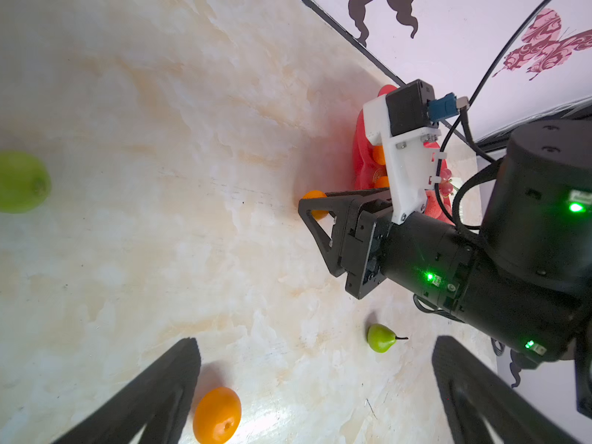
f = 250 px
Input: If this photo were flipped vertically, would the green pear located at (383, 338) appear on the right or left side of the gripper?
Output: right
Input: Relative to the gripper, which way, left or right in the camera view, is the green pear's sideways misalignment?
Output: right
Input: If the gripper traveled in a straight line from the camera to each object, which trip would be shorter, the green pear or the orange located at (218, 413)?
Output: the orange
